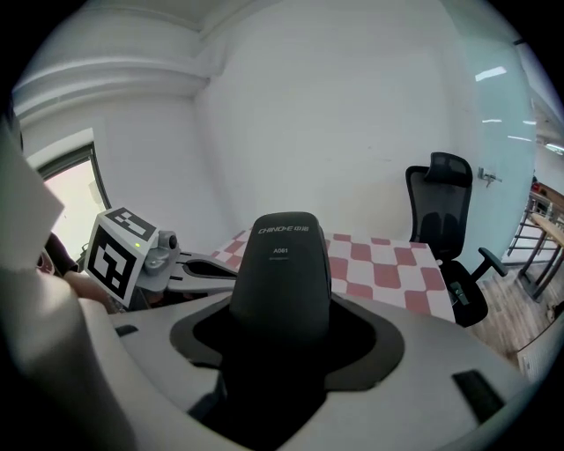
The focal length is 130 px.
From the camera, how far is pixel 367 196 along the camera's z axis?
0.846m

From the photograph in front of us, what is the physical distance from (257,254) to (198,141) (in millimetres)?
1668

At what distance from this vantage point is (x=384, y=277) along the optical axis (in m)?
0.287

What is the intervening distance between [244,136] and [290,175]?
1.746 feet

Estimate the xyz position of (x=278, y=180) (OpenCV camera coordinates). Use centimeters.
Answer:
(-4.3, -38.4, 107.5)

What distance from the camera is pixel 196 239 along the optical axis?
1.287 meters

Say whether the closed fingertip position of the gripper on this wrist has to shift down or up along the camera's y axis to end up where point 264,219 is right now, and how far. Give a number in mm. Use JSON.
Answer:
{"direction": "up", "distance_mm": 58}

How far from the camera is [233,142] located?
1.048m

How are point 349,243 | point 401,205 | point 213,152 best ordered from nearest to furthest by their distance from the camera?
1. point 349,243
2. point 401,205
3. point 213,152

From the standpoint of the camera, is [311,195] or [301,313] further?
[311,195]

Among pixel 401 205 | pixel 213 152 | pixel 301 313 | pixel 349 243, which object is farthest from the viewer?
pixel 213 152

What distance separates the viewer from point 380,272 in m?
0.305

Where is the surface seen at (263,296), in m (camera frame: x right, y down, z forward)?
(-0.012, 0.042, 0.073)

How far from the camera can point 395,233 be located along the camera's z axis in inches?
33.76

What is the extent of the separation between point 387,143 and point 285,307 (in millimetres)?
1028

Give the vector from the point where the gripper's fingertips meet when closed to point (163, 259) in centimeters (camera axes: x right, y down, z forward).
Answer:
(-12.2, -1.7, 0.6)

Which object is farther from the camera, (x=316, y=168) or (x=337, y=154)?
(x=316, y=168)

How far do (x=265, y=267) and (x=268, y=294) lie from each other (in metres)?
0.018

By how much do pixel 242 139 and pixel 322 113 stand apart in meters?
0.675

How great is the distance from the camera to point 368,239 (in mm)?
434

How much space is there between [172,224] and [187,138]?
2.860 feet

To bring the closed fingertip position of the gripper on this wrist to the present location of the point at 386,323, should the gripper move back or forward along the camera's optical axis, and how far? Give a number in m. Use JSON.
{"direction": "back", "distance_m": 0.060}

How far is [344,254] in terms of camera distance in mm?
399

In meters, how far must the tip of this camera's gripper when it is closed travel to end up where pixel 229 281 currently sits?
0.073

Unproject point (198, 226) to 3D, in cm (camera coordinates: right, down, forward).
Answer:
(-91.3, 0.8, 130.1)

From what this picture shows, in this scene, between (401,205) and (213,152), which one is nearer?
(401,205)

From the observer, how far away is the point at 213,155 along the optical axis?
120.7 cm
